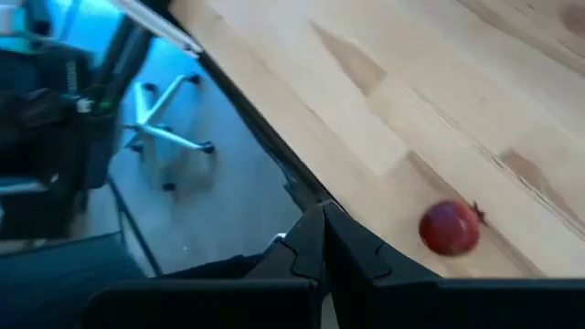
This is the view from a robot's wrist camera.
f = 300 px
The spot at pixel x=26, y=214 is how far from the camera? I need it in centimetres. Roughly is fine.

~163 centimetres

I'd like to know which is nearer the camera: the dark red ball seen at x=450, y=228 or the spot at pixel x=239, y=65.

The dark red ball seen at x=450, y=228

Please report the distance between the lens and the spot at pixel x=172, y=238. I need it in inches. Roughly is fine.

~68 inches

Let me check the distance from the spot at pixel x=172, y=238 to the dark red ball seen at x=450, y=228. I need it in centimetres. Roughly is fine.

~178 centimetres

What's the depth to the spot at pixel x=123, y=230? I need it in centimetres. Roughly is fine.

~199 centimetres

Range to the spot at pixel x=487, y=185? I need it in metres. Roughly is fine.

~0.26 metres

